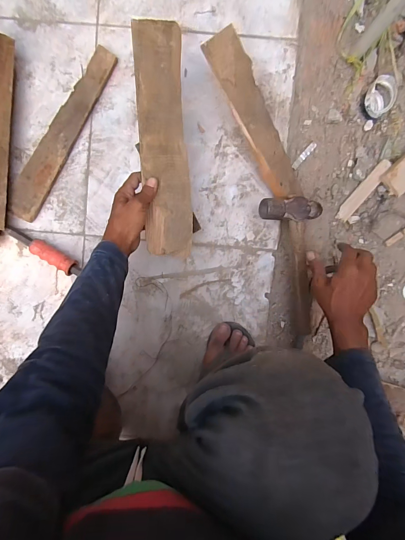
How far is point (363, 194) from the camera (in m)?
0.620
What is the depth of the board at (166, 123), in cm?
47.2
